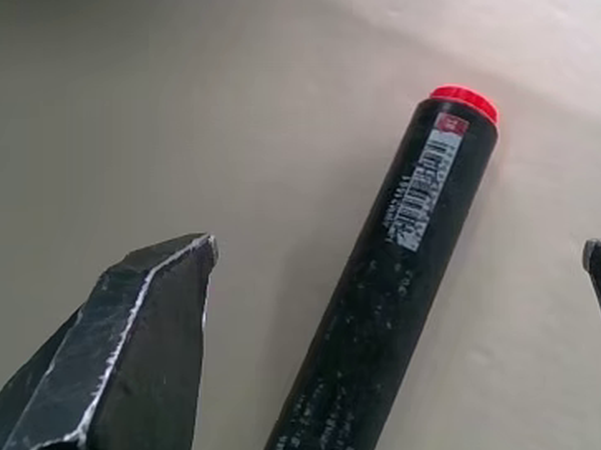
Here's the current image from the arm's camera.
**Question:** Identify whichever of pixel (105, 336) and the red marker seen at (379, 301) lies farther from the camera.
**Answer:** The red marker seen at (379, 301).

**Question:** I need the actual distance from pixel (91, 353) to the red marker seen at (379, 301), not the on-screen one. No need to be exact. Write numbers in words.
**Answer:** Seventy millimetres.

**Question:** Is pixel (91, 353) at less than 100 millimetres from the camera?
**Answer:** Yes.

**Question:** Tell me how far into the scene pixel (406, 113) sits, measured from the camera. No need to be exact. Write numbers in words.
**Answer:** One hundred fifty-six millimetres.

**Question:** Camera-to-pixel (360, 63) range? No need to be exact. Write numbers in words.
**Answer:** One hundred sixty-one millimetres.

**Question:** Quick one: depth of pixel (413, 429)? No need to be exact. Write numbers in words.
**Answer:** One hundred thirty-three millimetres.

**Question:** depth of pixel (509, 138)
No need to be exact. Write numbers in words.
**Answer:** One hundred fifty-four millimetres.

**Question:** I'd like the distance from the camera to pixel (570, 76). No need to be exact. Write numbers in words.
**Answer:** One hundred fifty-nine millimetres.

